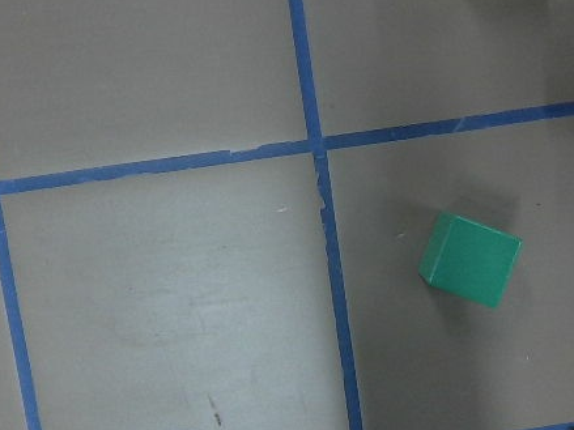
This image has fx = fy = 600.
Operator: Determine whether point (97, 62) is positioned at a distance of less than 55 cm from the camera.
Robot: Yes
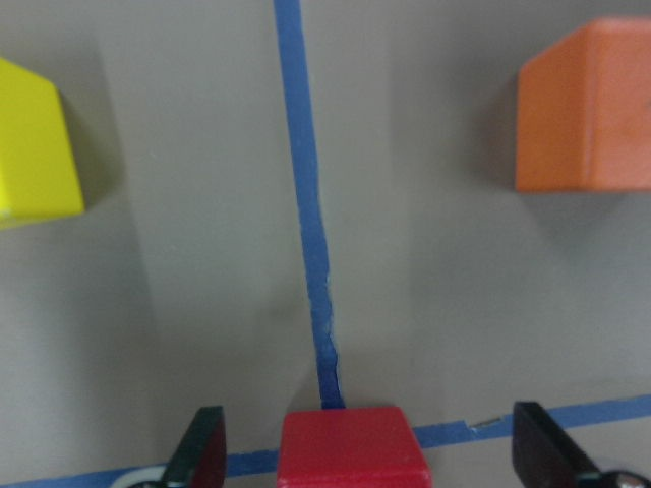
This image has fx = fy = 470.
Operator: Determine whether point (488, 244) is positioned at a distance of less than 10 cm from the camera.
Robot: No
